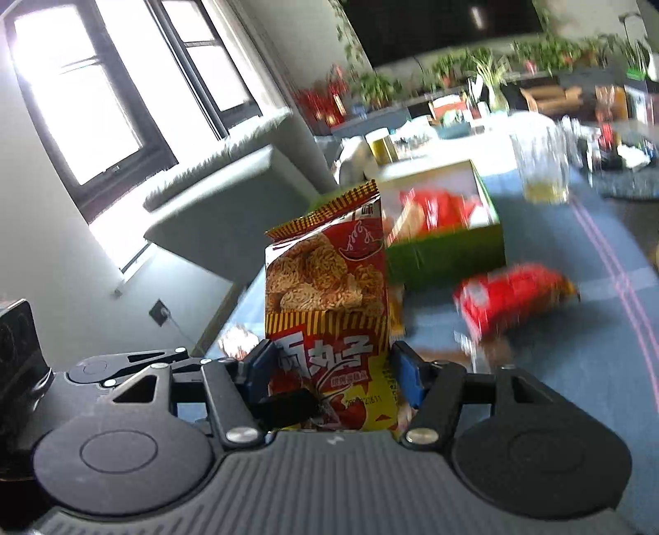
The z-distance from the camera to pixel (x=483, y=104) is 1039mm.
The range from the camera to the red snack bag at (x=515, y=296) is 221mm.
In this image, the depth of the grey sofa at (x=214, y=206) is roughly 733mm.
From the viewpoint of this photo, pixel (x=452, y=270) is 309mm away.
